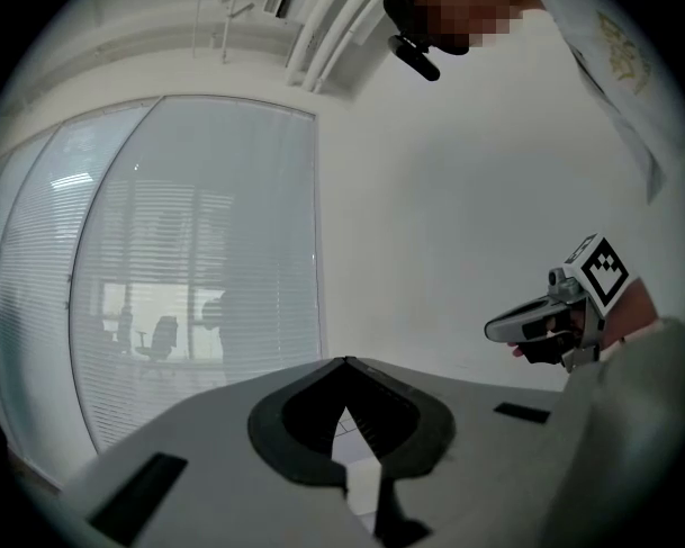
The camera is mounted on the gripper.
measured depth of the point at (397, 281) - 62.7 cm
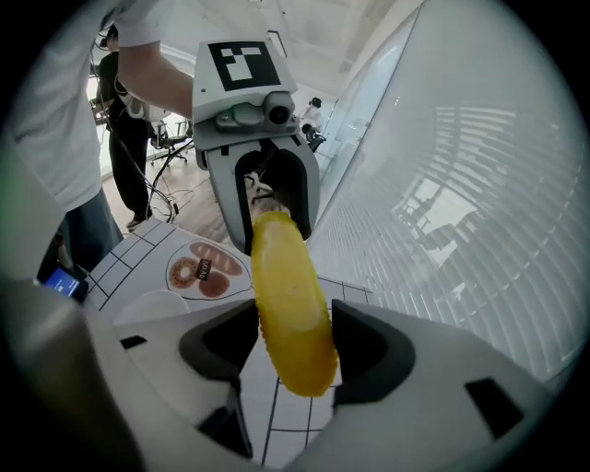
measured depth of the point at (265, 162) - 14.6 cm
